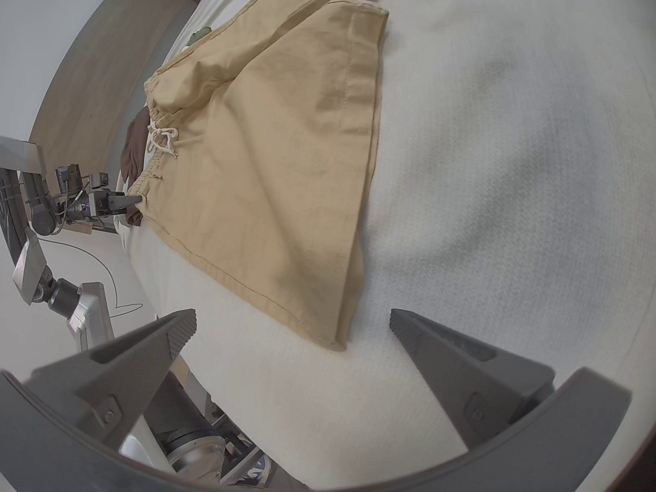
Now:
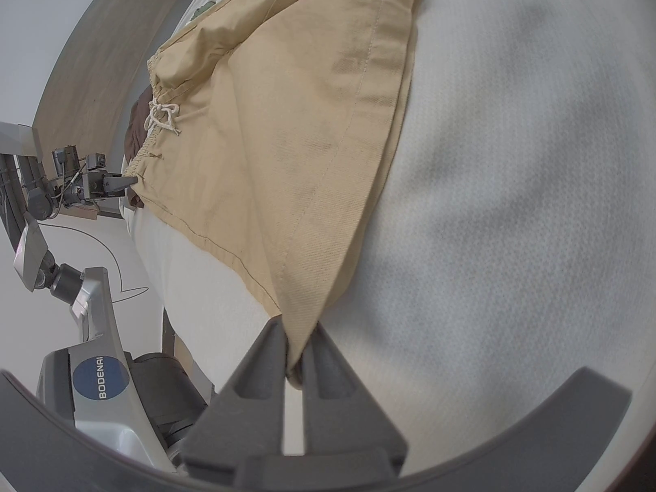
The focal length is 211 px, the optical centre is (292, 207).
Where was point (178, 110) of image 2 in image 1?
[177, 135]
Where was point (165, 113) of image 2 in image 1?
[164, 137]
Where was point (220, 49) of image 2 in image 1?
[215, 81]
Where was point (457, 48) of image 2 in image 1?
[420, 101]
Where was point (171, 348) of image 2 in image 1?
[167, 361]
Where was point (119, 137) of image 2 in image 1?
[115, 153]
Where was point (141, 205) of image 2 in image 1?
[138, 223]
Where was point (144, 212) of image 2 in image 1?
[140, 230]
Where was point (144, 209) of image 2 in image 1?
[141, 227]
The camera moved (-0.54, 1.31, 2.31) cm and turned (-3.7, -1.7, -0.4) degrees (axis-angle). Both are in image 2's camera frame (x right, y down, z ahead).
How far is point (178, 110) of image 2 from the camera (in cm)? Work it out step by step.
In image 1: (177, 135)
Lens distortion: too large to triangulate
Depth by eye: about 32.4 cm
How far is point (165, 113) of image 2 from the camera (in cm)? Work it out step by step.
In image 1: (164, 137)
Lens distortion: too large to triangulate
Depth by eye: about 33.8 cm
